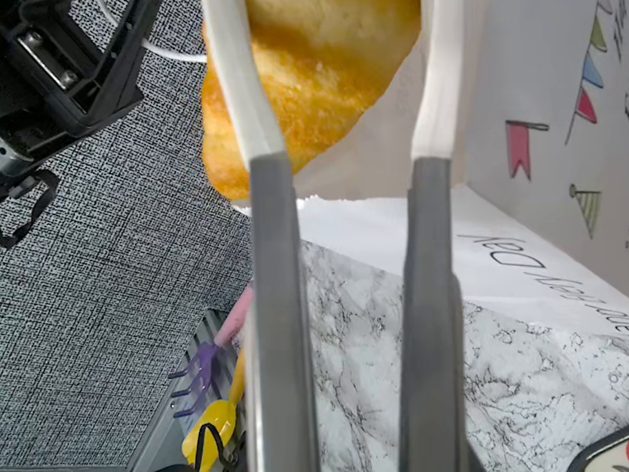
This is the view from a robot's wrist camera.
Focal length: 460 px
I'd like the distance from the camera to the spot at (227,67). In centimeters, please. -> roughly 8.1 centimeters
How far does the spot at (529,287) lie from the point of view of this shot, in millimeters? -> roughly 205 millimeters
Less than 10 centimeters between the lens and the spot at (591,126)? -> no
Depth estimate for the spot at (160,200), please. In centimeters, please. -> roughly 65.5 centimeters
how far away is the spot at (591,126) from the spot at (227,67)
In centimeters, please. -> roughly 14.1 centimeters
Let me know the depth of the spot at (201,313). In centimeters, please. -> roughly 75.9 centimeters
